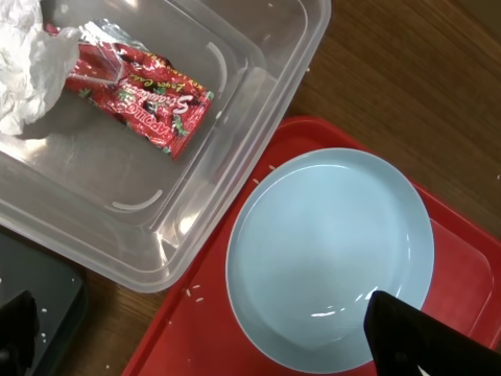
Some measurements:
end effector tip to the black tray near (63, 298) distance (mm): 199
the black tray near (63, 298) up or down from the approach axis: down
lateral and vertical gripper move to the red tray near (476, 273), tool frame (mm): right by 263, then down by 143
